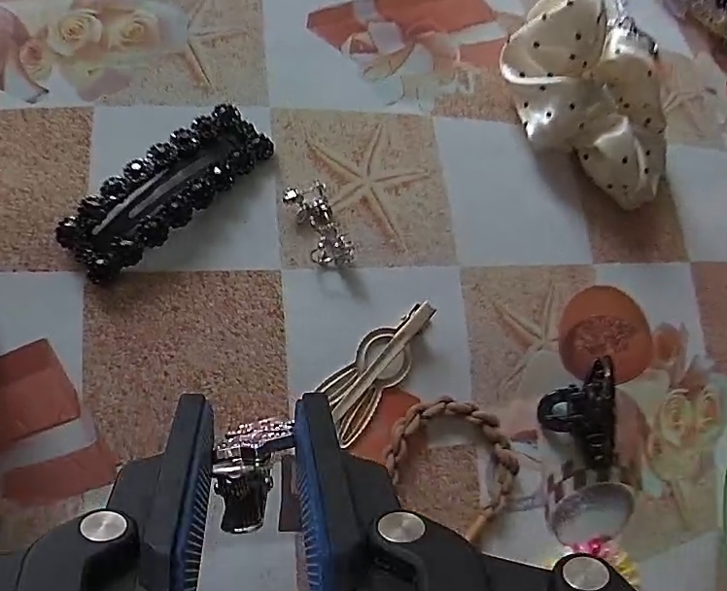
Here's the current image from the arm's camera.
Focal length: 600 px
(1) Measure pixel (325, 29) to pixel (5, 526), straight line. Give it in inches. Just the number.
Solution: 8.8
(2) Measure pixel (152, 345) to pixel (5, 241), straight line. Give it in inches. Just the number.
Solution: 2.5
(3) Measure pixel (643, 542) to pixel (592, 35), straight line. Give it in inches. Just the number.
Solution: 8.2
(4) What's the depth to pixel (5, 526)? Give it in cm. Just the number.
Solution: 15.4
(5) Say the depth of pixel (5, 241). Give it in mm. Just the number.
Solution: 175
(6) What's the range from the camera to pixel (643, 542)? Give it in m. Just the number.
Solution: 0.221
